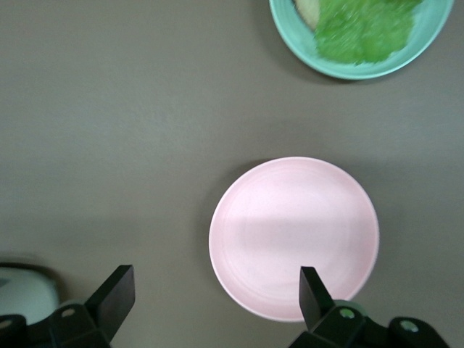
Question: Vertically, in the gripper's view, how far is the pale blue plate at (432, 12) from the jaws' center line? Roughly is fine. Say it as you would aloud.
Answer: up: twenty-four centimetres

Question: What's the move from fingertips to the pink plate at (295, 212), per gripper axis? Roughly is fine. Say it as you would aloud.
Answer: right: nine centimetres / up: zero centimetres / forward: nineteen centimetres

Question: Is the gripper going to be short of the pale blue plate at (432, 12) even after moving 8.4 centimetres in the direction it points? True or false?
Answer: true

Question: Would the gripper have to move left or right to meet the pale blue plate at (432, 12)?
Answer: right

